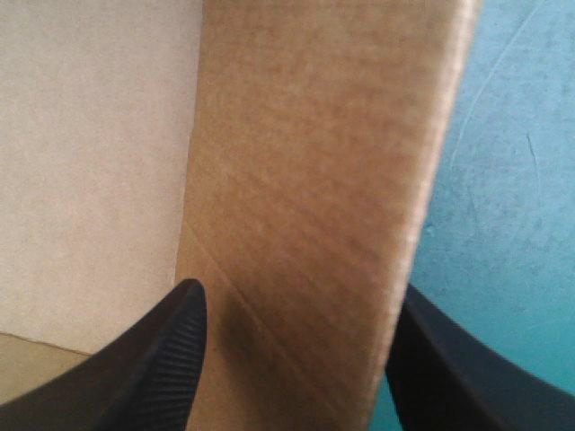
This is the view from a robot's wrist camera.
estimated depth of the spot at (496, 145): 17 cm.
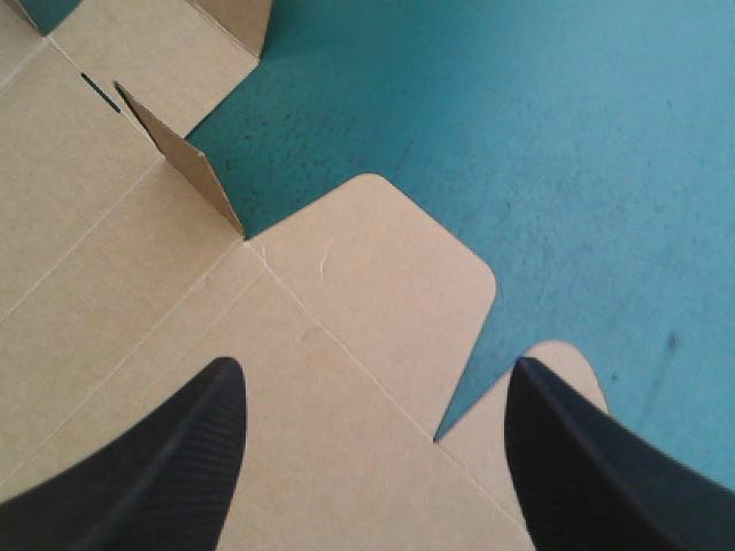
estimated depth of the spot at (304, 235): 39 cm.
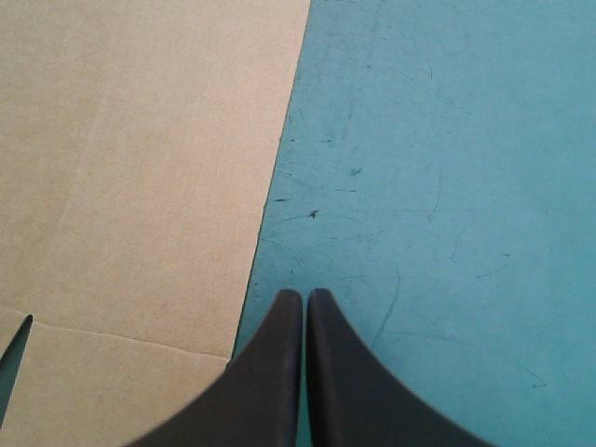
estimated depth of the spot at (233, 291): 23 cm.
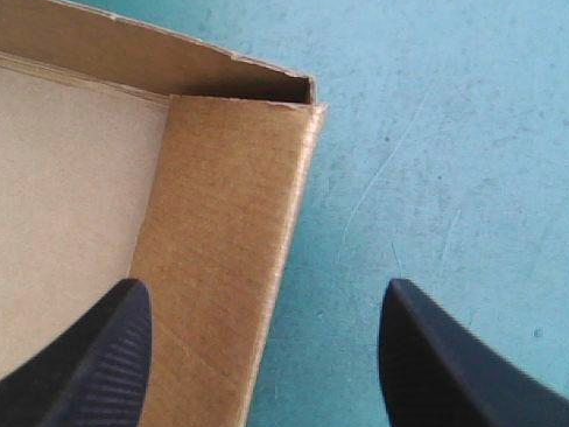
estimated depth of the spot at (409, 272): 29 cm.
